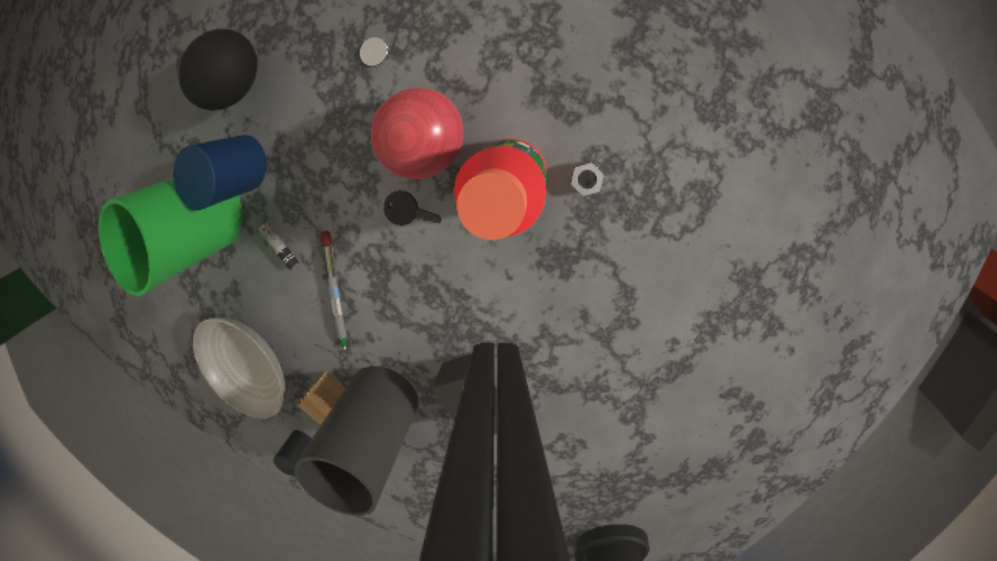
Q1. Please estimate the fingertips' distance from the coin. A rough figure will do.
A1. 22 cm

Q2. Is the TCP nearer the nut or the mug at pixel (359, 441)?
A2. the nut

Q3. does the tool need to go right to center on the key
A3. no

Q4. What's the horizontal offset of the ball at pixel (416, 133) from the tool tip in this view? A rough figure will do.
A4. left 4 cm

Q5. How far must the end effector move forward until its tips are level with the ball at pixel (416, 133)? A rough figure will do.
A5. 12 cm

Q6. The pen right of the gripper?
A6. no

Q7. Is the battery on the gripper's right or left side?
A7. left

Q8. Which way must you shift to be aligned with point (689, 225): left or right?
A8. right

